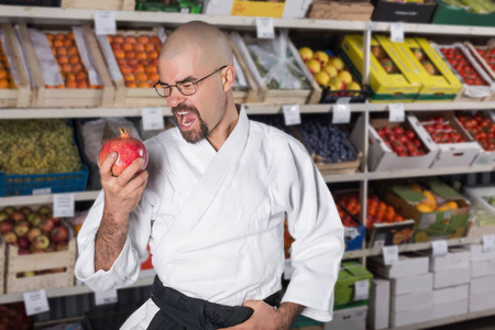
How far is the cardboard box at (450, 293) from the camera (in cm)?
392.6
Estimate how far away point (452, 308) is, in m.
3.943
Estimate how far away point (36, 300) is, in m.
2.848
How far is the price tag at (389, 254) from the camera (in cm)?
365.2
